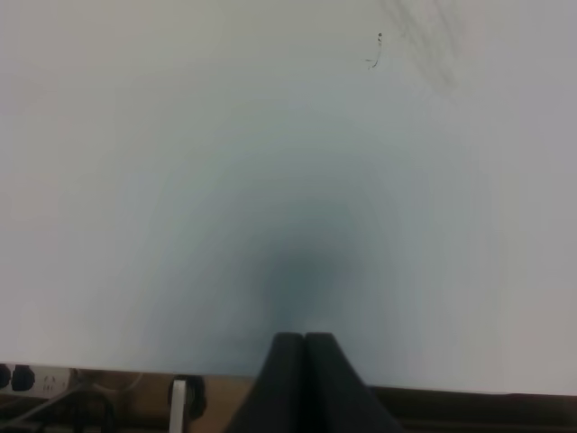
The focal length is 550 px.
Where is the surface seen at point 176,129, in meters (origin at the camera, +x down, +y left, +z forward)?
(-0.048, 0.063, 0.312)

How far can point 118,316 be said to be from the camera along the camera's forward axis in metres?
0.301

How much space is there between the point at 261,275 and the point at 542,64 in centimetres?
19.8

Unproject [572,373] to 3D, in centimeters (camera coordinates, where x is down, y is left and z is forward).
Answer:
(8.5, -15.1, 29.3)

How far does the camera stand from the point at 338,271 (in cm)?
30.3

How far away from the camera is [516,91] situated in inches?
12.30

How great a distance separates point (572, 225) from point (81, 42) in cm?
29.4

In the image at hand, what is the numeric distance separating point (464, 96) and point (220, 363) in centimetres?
20.1

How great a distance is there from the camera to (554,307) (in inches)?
11.74

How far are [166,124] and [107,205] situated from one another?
56mm

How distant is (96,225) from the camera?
1.004 ft

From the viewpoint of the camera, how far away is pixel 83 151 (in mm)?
311

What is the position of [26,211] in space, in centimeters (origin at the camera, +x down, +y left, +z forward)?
(-0.1, 14.5, 30.7)

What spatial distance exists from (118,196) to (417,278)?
0.172 meters

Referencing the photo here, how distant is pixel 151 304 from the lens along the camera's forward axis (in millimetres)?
301

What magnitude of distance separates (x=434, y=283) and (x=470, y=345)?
0.037m

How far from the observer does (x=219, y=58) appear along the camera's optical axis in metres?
0.316

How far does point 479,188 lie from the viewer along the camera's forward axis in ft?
1.007
